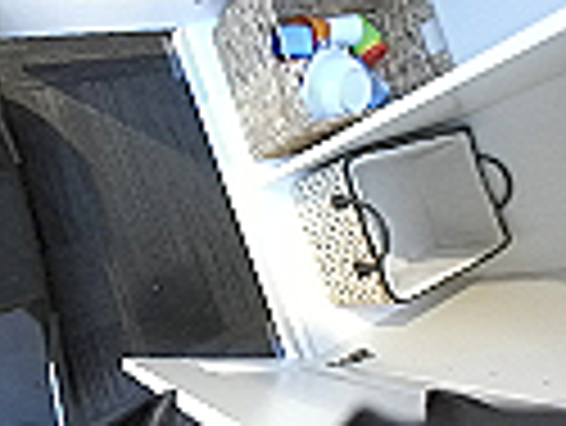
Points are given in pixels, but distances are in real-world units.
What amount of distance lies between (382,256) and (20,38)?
2.741ft

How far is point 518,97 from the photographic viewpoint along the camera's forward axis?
0.858 meters

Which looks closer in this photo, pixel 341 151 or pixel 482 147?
pixel 341 151

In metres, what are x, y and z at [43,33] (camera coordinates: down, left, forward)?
(-0.339, 0.452, 0.700)

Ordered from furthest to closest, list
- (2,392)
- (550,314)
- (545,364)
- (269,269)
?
1. (269,269)
2. (550,314)
3. (545,364)
4. (2,392)

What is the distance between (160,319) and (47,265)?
0.246 metres

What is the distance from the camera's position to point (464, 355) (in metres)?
0.667

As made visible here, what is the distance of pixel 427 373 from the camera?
64.4cm

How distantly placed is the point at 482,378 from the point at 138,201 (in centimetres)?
68.1

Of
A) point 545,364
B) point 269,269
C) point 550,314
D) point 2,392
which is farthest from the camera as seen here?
point 269,269

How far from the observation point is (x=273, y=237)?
2.926 ft

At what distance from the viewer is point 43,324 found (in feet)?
1.588

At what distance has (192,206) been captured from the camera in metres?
0.881

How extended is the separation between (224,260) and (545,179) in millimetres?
693

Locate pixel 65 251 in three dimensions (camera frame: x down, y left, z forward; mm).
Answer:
(75, 420, 722)

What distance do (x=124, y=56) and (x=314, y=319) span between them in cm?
73.2

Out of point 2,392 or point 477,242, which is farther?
point 477,242

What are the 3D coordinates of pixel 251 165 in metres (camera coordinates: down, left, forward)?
(-0.107, 0.073, 0.890)

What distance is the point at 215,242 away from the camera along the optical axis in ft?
2.935

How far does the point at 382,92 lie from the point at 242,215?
18.66 inches

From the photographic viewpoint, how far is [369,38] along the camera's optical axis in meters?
1.024

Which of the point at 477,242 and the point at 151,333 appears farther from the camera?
the point at 477,242

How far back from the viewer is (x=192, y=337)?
0.826 m
